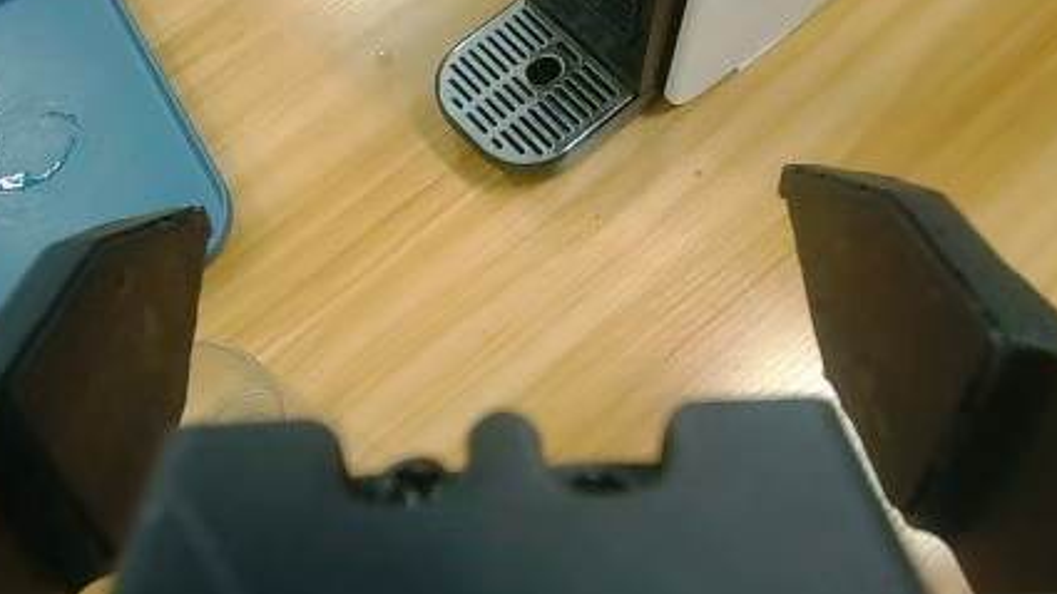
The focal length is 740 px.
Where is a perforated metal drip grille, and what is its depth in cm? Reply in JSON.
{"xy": [523, 90], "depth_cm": 36.4}
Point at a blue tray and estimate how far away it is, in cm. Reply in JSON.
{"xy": [11, 120], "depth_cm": 40.4}
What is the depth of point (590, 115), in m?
0.36
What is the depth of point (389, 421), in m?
0.34
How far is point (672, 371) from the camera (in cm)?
33.6
